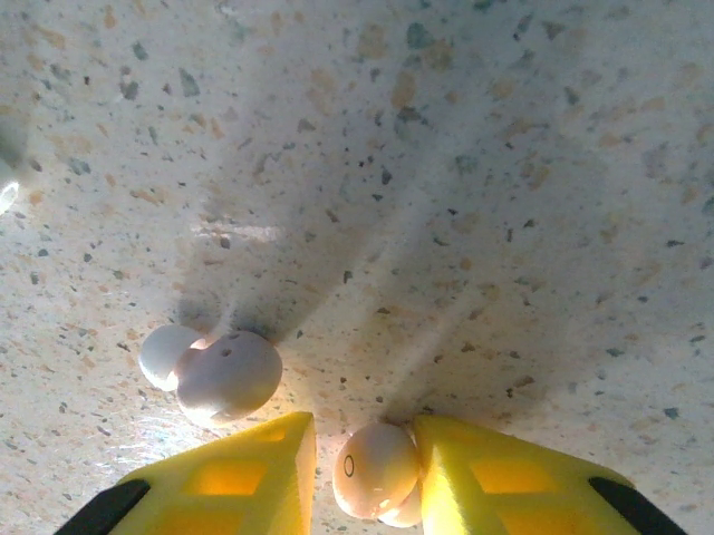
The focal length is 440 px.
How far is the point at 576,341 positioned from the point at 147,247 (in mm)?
77

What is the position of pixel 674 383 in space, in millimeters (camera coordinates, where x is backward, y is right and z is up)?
(-73, 53, -19)

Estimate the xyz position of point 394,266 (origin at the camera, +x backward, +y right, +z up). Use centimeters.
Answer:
(-7.1, 0.6, 0.1)

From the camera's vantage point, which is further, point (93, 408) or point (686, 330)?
point (93, 408)

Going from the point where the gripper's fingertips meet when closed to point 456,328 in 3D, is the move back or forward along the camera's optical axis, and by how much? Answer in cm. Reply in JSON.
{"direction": "back", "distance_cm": 1.8}

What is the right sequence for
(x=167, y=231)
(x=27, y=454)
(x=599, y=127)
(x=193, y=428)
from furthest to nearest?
(x=27, y=454)
(x=193, y=428)
(x=167, y=231)
(x=599, y=127)

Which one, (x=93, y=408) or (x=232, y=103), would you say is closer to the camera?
(x=232, y=103)

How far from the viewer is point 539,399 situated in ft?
0.263

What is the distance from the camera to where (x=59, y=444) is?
122 millimetres

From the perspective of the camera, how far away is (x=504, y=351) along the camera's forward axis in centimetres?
7.6

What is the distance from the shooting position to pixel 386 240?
0.069 m

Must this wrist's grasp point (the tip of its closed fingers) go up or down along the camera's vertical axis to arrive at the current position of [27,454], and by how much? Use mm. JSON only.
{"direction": "down", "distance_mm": 20}

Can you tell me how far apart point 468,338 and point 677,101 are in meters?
0.045

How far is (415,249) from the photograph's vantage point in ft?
0.226

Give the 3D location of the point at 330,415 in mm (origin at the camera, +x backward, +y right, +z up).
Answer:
(-93, -6, -31)

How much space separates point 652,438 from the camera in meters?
0.080

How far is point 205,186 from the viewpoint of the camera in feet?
0.230

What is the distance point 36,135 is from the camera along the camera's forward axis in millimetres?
71

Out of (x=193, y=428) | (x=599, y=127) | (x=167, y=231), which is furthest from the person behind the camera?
(x=193, y=428)

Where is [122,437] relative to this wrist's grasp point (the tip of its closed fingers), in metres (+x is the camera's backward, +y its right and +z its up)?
(-0.021, -0.064, -0.009)

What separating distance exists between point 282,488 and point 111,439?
0.079 metres

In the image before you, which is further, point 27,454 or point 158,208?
point 27,454

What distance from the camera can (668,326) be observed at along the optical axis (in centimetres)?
6.7

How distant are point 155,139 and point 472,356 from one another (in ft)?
0.210

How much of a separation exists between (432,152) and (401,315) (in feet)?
0.095

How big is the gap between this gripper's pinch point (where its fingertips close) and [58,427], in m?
0.087
